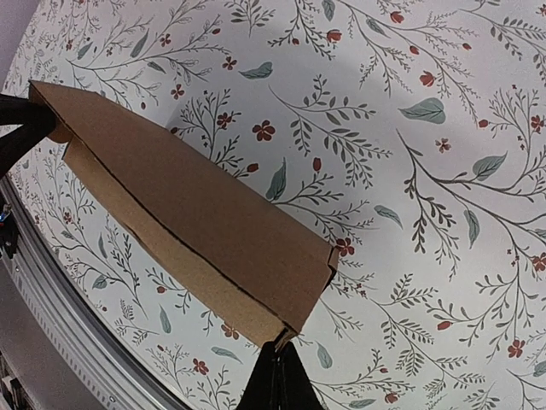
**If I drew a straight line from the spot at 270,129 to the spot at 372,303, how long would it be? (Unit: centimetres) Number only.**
15.1

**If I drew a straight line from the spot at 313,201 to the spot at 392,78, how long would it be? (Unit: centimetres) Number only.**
10.8

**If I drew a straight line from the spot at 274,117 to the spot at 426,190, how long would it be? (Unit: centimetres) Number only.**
12.4

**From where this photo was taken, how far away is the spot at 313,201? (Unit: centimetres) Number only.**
20.9

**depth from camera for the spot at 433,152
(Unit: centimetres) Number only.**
18.1

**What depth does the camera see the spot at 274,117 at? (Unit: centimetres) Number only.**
21.4

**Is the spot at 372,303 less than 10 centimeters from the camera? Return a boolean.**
false

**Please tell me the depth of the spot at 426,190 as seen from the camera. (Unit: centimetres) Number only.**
18.4

